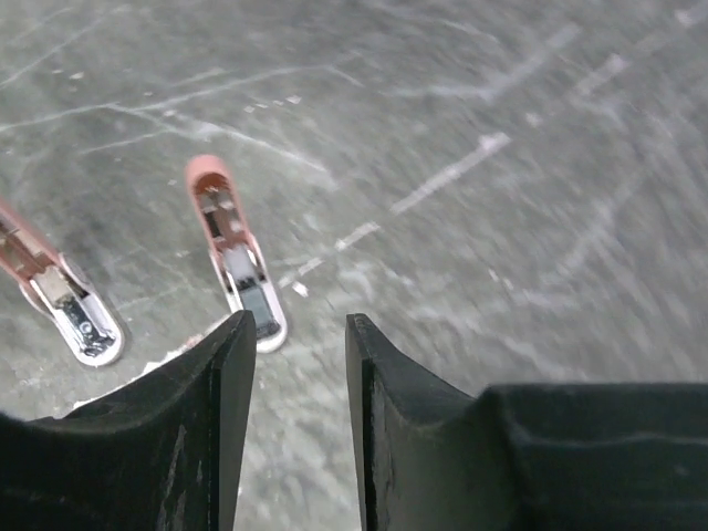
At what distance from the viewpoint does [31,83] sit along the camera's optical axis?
0.972 feet

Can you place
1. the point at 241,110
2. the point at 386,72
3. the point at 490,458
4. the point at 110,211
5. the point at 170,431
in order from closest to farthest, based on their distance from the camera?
the point at 490,458
the point at 170,431
the point at 110,211
the point at 241,110
the point at 386,72

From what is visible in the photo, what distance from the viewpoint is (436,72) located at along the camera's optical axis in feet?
1.111

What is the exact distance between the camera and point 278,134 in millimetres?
311

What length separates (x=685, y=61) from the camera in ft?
1.211

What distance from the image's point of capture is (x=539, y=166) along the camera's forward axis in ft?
1.089

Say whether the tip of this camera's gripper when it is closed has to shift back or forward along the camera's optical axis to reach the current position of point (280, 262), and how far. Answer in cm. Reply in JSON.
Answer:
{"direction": "forward", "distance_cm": 14.3}

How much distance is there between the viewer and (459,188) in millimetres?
320

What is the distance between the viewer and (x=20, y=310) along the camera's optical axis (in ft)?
0.865

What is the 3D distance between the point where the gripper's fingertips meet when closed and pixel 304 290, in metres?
0.142

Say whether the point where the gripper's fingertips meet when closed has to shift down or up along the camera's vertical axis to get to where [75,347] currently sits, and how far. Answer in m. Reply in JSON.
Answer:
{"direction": "down", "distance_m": 0.028}

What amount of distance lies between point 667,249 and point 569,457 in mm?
355

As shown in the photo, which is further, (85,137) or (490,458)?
(85,137)

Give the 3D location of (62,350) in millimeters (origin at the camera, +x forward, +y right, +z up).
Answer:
(262, -167, -49)

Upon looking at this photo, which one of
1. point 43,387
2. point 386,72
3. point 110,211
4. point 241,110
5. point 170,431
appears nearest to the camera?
point 170,431

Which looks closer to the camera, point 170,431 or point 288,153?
point 170,431

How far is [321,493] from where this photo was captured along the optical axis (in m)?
0.265

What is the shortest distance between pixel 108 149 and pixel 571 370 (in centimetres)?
31.9

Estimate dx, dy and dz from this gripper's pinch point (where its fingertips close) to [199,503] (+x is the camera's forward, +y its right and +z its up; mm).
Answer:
(-67, -10, -23)

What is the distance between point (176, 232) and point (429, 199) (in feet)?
0.530

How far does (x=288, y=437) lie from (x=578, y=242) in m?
0.221

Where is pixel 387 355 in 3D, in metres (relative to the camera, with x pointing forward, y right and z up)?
(0.103, 0.007, -0.019)

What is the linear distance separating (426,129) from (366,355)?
254 millimetres

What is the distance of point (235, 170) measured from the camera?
0.989 ft

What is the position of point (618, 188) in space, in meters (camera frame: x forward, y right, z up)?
(0.336, 0.178, 0.052)

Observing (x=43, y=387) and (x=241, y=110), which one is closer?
(x=43, y=387)

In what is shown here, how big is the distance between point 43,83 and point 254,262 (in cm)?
18.7
